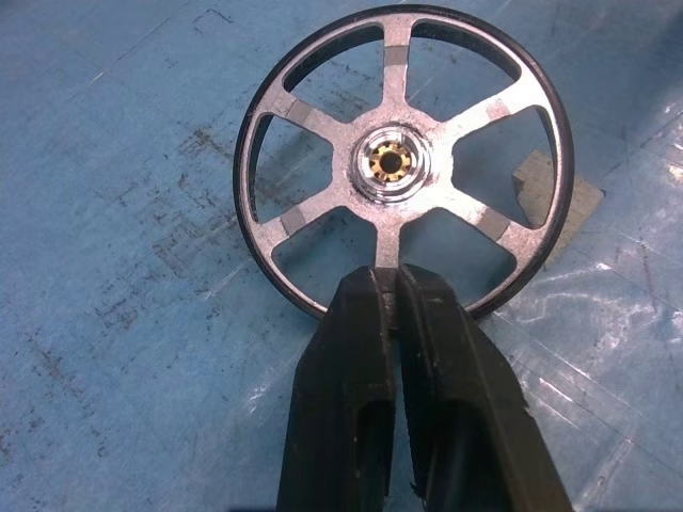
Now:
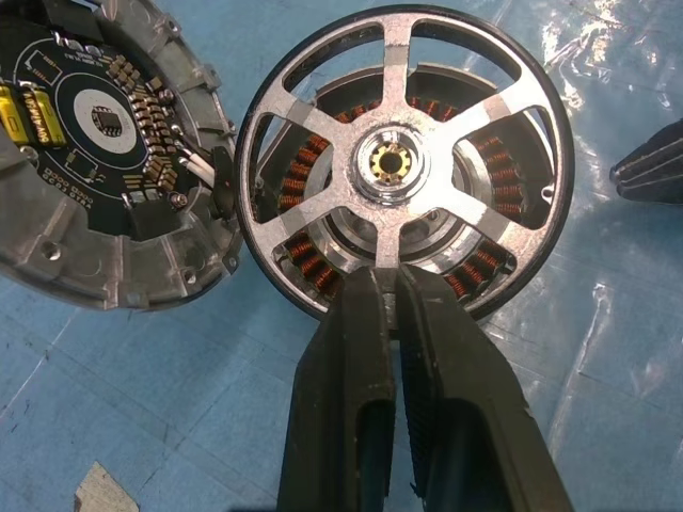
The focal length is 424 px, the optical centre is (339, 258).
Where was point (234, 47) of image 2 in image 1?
out of view
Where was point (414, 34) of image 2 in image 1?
on the gripper
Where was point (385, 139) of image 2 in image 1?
moved
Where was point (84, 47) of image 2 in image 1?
out of view
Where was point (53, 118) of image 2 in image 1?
out of view
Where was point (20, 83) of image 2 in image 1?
out of view
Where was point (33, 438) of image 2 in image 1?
hidden
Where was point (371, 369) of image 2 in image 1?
on the gripper
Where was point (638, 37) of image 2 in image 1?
out of view
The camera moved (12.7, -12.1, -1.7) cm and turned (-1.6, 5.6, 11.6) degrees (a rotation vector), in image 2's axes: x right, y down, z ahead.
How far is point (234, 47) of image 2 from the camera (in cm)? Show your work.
In image 1: out of view, so can't triangulate
Depth ≈ 21.1 cm
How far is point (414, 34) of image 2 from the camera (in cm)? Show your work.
In image 1: it moves with the camera, so can't triangulate
Depth ≈ 10.4 cm
